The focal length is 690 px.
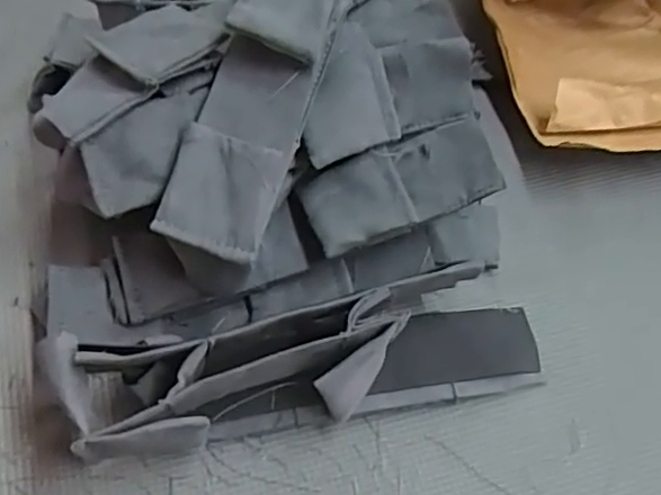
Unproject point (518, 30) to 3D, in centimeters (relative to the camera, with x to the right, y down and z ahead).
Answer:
(13.0, -15.0, 47.2)

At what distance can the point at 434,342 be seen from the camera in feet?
1.13

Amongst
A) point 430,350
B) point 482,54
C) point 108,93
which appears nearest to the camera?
point 108,93

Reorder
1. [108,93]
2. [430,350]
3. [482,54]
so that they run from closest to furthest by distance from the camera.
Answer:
1. [108,93]
2. [430,350]
3. [482,54]

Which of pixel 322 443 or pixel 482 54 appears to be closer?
pixel 322 443

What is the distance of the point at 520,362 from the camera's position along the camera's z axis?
0.35 metres

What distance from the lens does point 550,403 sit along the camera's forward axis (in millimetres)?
348

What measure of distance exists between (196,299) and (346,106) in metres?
0.12

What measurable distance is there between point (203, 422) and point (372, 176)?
0.471 feet

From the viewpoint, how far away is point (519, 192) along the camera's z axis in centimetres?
42.0

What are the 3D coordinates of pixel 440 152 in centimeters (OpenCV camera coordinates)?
(5.7, -4.9, 35.3)

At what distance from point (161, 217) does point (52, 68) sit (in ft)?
0.57

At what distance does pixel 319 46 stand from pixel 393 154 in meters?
0.07

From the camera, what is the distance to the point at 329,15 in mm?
316

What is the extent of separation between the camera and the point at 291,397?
13.07 inches

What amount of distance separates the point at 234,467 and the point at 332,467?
4.6 cm

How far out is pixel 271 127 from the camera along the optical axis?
12.32 inches

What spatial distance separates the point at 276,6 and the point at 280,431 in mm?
199

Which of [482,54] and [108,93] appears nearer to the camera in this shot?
[108,93]

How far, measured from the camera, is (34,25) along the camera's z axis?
44.6cm

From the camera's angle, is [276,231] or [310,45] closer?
[310,45]

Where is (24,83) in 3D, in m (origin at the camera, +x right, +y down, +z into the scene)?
(-0.191, -0.102, 0.438)

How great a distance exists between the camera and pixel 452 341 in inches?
13.76
